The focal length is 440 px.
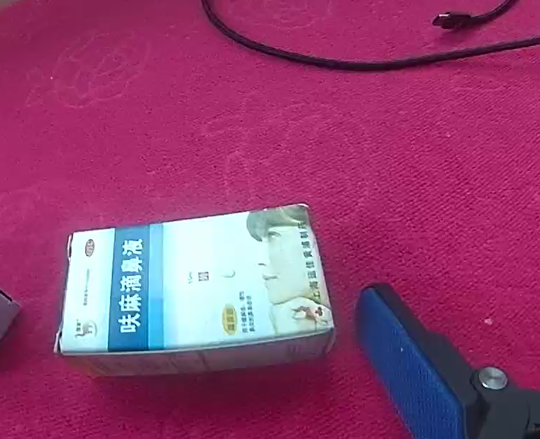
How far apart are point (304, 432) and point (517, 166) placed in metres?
0.123

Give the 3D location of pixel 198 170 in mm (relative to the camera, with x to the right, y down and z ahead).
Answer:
(-26, -18, 158)

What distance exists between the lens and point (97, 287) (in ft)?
0.347

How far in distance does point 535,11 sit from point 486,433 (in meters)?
0.248

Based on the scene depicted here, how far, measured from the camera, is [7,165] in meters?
0.162

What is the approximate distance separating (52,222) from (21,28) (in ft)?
0.527

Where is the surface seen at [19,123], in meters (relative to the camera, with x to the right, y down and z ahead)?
(-0.116, -0.043, 0.176)

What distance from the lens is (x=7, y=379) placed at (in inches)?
4.50

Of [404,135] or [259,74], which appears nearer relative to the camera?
[404,135]

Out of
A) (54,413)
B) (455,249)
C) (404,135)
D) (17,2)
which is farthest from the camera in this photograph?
(17,2)

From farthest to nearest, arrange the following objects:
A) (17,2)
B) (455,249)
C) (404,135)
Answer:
(17,2), (404,135), (455,249)

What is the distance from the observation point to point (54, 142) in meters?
0.168

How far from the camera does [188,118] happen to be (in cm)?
17.3

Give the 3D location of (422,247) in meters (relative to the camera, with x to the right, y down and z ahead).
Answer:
(0.050, 0.010, 0.138)

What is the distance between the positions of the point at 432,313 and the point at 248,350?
0.059 m

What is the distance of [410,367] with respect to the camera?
0.090 meters

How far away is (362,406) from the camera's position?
113 millimetres

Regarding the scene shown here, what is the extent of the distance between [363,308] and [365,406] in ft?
0.093

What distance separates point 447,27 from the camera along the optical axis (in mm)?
193

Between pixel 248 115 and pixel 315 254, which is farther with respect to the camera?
pixel 248 115

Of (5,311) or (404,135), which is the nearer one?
(5,311)

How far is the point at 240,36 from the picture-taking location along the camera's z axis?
195 millimetres

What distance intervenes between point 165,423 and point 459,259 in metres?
0.102
